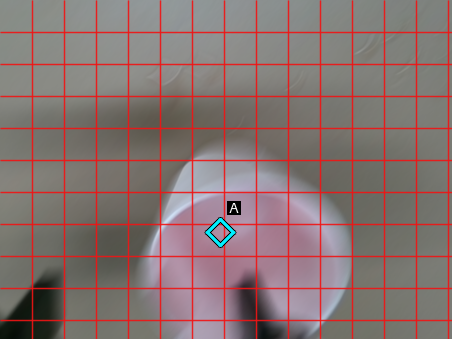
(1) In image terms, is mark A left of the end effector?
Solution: No
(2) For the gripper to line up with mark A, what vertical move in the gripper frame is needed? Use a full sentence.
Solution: In the gripper frame, the vertical correction needed to align with mark A is 0.006 m up.
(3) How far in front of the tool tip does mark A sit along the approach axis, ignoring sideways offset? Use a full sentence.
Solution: The forward distance from the fingertips along the tool axis to mark A is 0.065 m.
